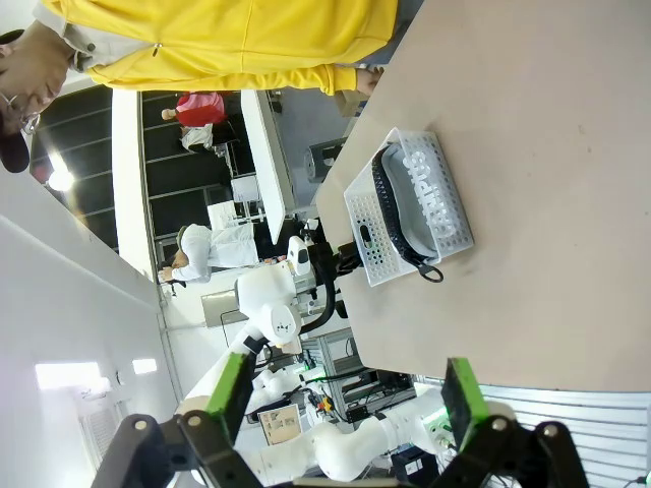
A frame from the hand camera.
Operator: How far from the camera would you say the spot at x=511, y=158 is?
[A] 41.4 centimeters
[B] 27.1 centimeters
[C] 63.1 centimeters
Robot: [A]
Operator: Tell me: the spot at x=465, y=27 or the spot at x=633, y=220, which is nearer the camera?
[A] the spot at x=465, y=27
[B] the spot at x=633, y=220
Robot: [B]
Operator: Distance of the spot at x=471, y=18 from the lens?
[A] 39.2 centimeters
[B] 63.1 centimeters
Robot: [A]
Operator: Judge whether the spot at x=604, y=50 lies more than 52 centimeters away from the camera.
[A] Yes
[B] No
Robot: [B]
